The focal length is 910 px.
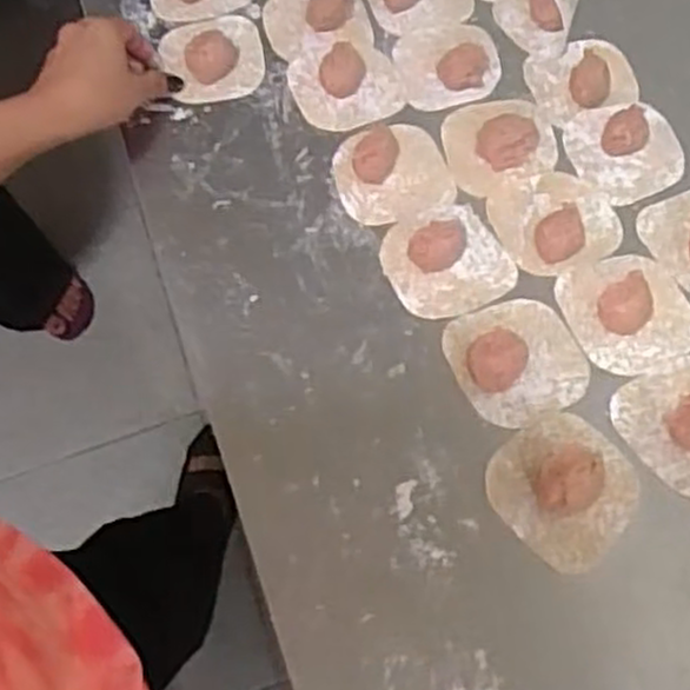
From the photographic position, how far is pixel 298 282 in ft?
1.941

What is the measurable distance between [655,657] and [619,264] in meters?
0.233

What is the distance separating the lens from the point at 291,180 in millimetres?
620

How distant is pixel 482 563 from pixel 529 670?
5.7 centimetres

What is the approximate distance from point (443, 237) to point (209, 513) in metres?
0.757

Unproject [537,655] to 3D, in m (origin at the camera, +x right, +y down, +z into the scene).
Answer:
(0.101, 0.160, 0.499)

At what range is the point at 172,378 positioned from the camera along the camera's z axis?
1432 mm

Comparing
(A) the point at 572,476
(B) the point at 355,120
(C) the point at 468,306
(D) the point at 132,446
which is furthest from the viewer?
(D) the point at 132,446

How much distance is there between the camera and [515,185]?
0.618 metres

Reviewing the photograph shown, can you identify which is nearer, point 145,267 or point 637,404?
point 637,404

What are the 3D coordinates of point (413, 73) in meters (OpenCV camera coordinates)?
(0.051, -0.201, 0.653)

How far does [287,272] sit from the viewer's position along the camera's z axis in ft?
1.953

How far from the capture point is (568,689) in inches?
19.37

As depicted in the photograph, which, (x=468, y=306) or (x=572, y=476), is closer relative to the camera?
(x=572, y=476)

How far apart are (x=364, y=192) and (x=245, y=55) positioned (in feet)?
0.509

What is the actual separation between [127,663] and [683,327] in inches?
14.82

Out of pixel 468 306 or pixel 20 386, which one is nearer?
pixel 468 306

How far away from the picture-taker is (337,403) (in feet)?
1.838

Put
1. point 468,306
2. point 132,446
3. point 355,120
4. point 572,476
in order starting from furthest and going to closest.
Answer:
point 132,446 → point 355,120 → point 468,306 → point 572,476

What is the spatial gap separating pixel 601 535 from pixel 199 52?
428 mm

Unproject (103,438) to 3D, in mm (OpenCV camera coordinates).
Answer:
(-356, 133, 1369)

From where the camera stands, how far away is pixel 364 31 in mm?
666

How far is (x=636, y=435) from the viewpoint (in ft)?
1.781
